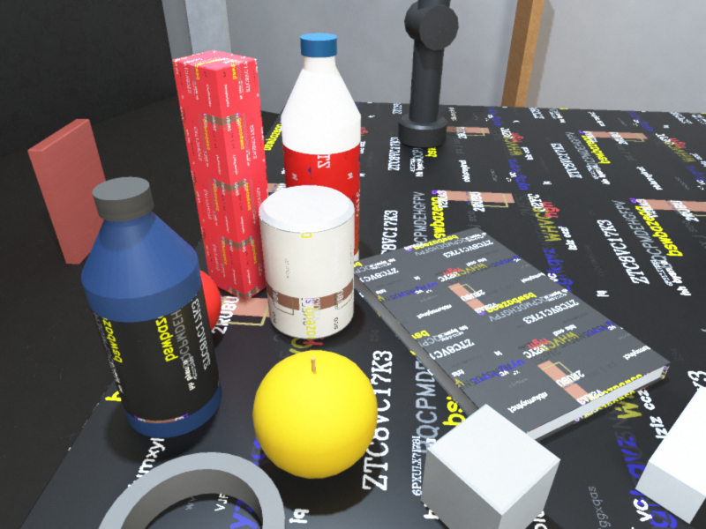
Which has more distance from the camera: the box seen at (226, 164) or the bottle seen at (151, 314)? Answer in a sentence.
The box is further away.
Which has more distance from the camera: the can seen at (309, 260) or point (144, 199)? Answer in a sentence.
The can seen at (309, 260) is further away.
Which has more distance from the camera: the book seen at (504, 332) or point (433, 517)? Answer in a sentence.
The book seen at (504, 332) is further away.
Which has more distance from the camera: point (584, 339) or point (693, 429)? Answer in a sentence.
Point (584, 339) is further away.
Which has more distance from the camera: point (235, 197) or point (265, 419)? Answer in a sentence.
Point (235, 197) is further away.
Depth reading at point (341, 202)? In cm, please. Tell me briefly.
42.1 cm.
